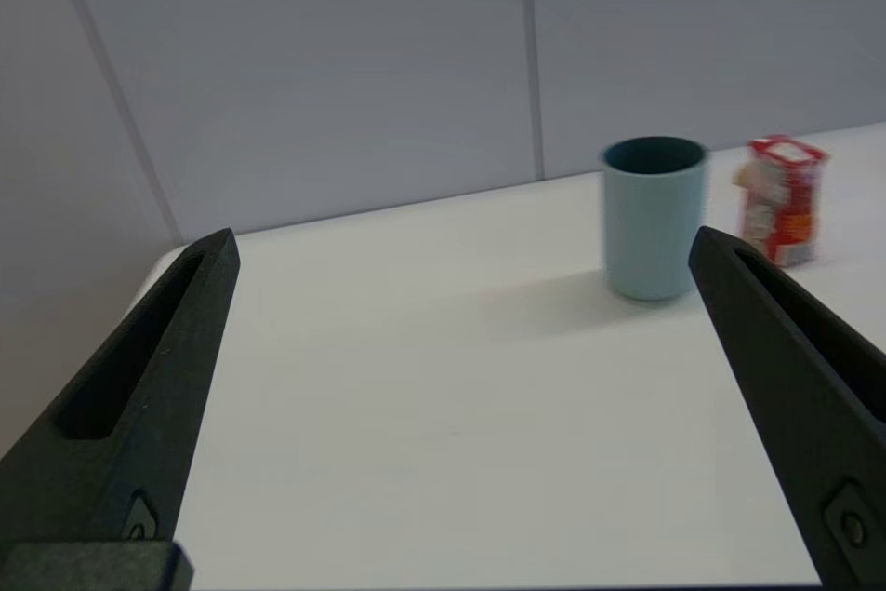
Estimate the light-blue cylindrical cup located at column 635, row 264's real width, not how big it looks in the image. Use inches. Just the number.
2.6
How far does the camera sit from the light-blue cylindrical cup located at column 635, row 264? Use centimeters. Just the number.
42.8
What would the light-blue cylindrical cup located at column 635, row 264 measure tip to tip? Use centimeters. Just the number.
12.0
